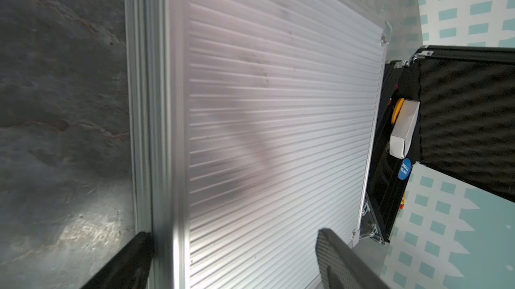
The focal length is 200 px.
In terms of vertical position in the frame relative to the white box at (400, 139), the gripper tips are further down.
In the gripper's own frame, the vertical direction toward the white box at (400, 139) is down.
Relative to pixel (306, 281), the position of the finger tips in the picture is higher.
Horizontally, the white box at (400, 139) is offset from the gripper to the right.
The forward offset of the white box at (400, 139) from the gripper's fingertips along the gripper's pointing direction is 229 mm.
